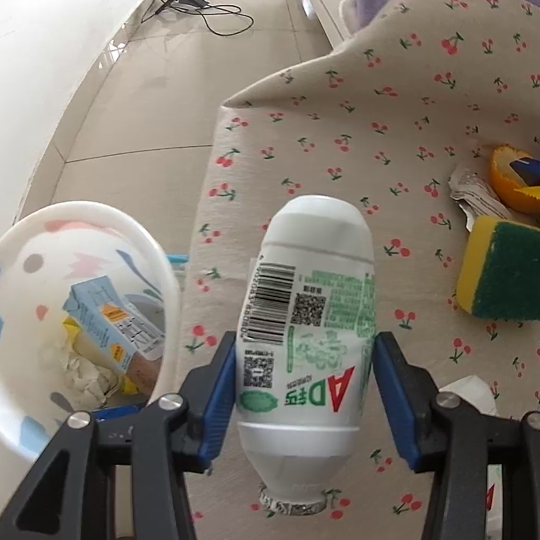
How much is the width of the white plastic drink bottle at (308,319)?
=> 4.6cm
The cherry-print cloth at (458,72) is how far from the white plastic drink bottle at (308,319)?
=> 20.4cm
